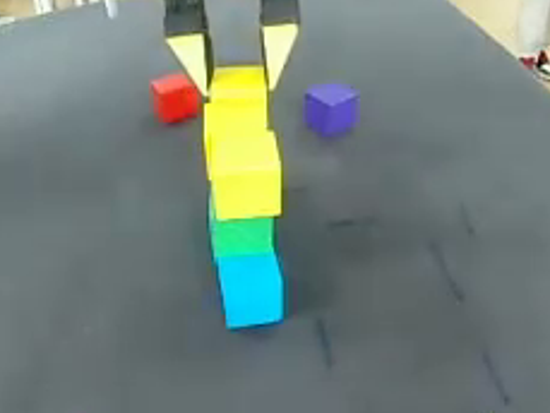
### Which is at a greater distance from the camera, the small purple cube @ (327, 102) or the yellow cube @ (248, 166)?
the small purple cube

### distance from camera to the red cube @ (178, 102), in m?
0.397 m

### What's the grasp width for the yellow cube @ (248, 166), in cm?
2.9 cm

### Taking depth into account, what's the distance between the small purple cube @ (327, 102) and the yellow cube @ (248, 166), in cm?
18.2 cm

